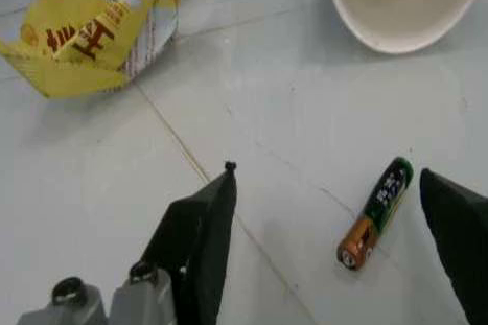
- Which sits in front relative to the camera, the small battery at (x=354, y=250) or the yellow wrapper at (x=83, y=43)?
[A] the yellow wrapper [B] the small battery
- B
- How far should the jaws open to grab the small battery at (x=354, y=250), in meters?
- 0.011m
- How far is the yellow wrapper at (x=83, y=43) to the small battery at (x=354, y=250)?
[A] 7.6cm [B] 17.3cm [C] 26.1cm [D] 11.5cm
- B
